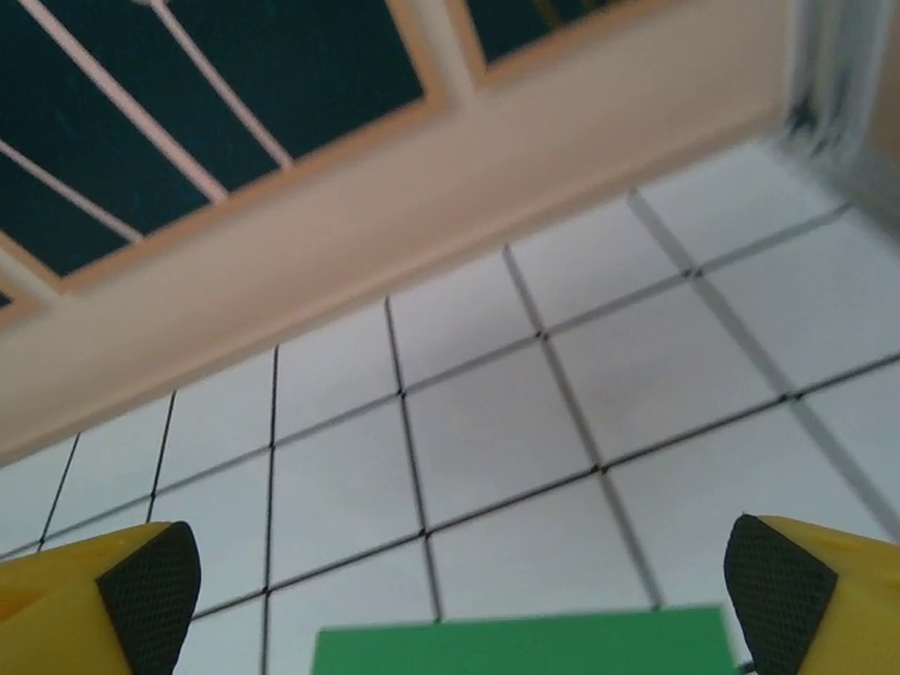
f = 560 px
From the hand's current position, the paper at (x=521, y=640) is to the right.
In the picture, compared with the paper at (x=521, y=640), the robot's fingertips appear higher.
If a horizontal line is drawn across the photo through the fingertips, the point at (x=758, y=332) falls above it.
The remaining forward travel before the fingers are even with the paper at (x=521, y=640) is 97 millimetres.
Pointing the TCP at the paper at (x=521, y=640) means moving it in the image down.
